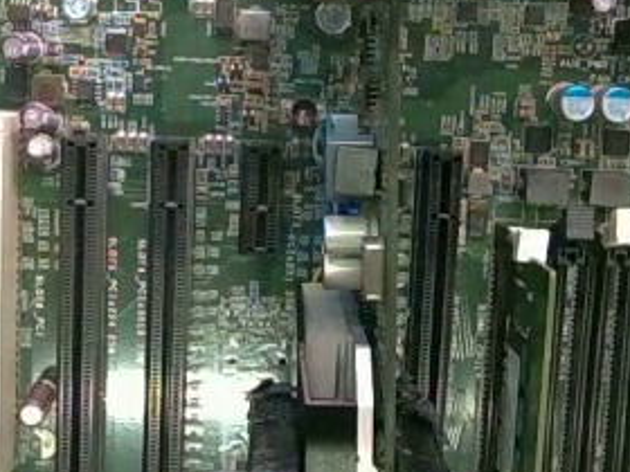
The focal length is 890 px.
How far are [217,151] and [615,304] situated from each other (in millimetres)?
101

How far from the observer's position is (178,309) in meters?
0.21

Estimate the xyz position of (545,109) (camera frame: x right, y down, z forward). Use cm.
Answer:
(5.4, -3.0, 20.8)

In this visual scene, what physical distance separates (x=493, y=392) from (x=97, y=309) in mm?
96

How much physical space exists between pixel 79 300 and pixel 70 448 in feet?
0.12

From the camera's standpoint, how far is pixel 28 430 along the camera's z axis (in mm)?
214

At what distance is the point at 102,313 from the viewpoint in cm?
21.1

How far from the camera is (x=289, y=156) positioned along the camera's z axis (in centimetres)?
20.6

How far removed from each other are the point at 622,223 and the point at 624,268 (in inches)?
0.82

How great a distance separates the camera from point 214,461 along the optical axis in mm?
219

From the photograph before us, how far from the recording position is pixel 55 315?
0.21 m

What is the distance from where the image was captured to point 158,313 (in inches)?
8.33

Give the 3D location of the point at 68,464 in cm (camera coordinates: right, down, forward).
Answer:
(-5.9, 5.4, 21.6)

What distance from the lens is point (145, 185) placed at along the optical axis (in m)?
0.21
